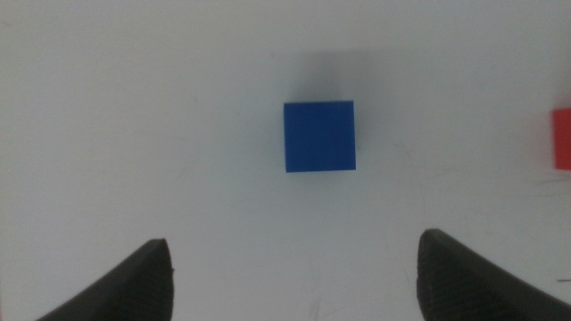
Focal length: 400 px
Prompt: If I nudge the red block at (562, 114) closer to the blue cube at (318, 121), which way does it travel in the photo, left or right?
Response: Left.

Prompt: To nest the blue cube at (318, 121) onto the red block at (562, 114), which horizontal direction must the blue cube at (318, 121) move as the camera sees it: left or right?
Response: Right.

